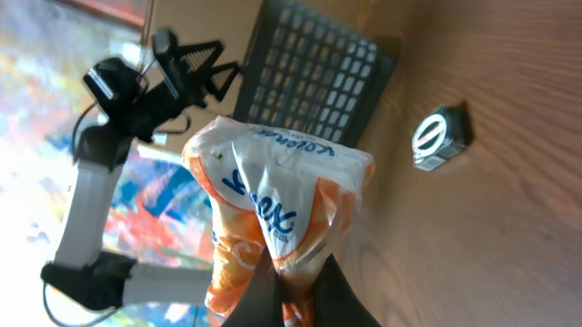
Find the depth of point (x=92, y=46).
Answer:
Roughly 918 millimeters.
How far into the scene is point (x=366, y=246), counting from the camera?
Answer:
Roughly 487 millimeters.
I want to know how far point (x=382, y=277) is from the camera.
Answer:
Roughly 420 millimeters.
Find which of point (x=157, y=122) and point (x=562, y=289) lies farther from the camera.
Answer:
Point (x=157, y=122).
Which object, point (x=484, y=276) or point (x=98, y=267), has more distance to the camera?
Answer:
Point (x=98, y=267).
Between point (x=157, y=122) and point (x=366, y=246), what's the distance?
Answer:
Roughly 400 millimeters.
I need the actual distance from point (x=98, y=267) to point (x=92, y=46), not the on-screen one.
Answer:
Roughly 744 millimeters.
